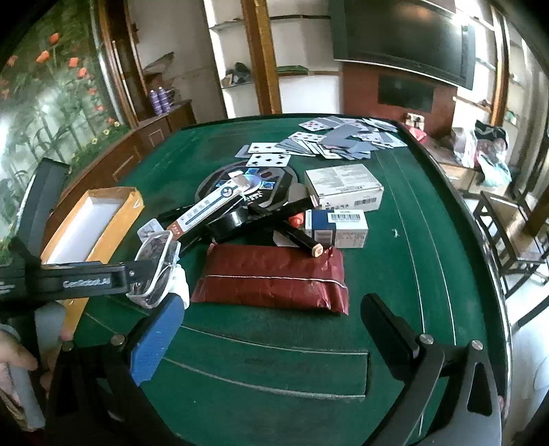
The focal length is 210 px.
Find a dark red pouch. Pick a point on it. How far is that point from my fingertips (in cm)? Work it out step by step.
Where the fingertips would meet: pixel (274, 291), depth ≈ 12.9 cm
Dark red pouch: pixel (241, 274), depth ≈ 22.6 cm
Ahead = object depth − fingertip depth = 22.6 − 12.9 = 9.7 cm
Right of the fingertips ≈ -3.5 cm
Down from the fingertips ≈ 1.0 cm
Total distance = √(ahead² + right² + down²) = √(9.7² + (-3.5)² + 1.0²) = 10.4 cm
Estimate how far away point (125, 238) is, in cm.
32.7
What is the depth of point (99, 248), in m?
0.27
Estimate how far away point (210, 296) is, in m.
0.22
